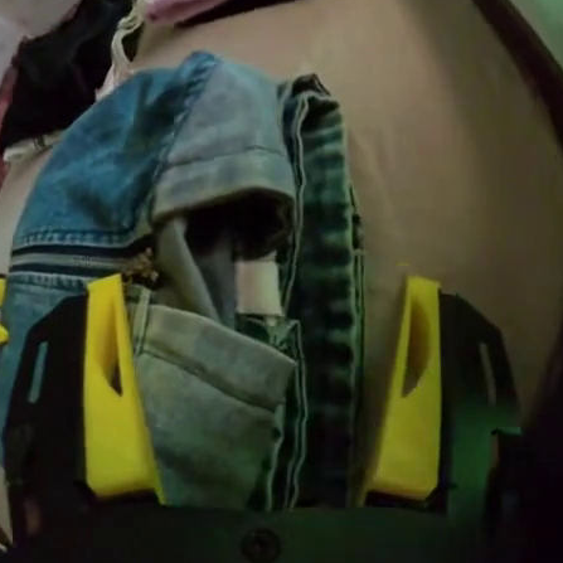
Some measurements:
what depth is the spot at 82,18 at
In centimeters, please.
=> 44.7 centimeters.
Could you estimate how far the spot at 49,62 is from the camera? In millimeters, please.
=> 480 millimeters.
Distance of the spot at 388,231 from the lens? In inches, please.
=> 8.2 inches.
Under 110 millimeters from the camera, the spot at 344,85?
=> No.
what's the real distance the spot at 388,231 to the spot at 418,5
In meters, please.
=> 0.215 meters.
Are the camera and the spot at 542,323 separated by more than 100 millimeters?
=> Yes.
